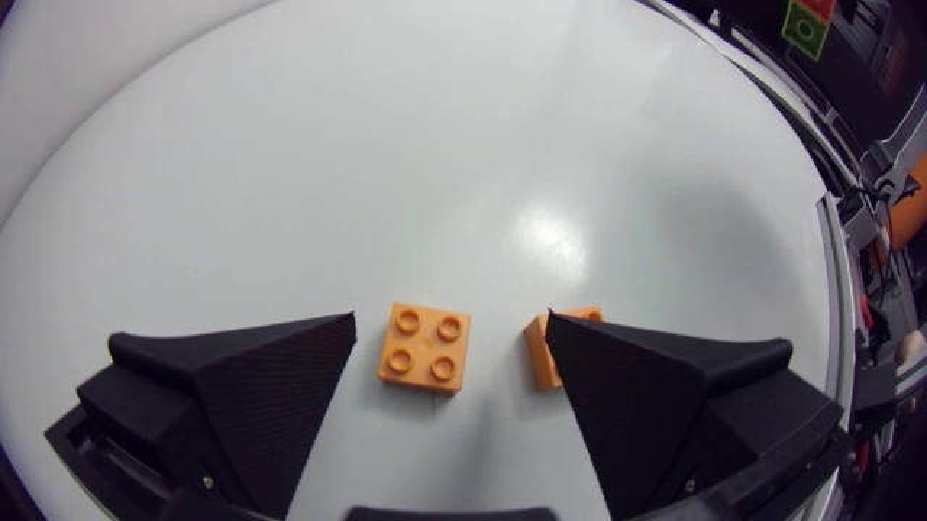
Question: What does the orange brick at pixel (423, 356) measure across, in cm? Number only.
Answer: 3.1

